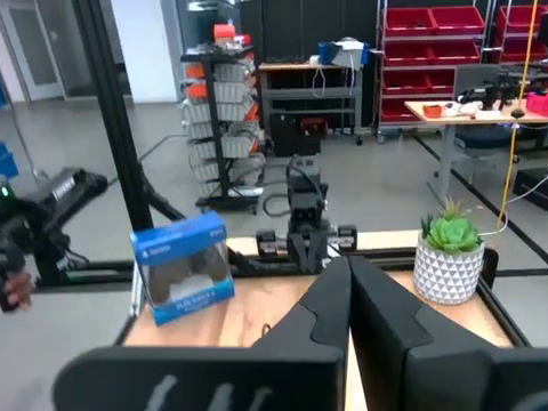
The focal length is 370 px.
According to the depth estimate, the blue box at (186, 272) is 0.74 m from the camera.
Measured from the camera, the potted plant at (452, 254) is 0.66 m away.
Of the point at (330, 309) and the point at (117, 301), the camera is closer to the point at (330, 309).
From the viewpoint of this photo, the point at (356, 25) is 3.92 m away.
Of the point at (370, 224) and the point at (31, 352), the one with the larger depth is the point at (370, 224).
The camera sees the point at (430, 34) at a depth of 3.66 m.
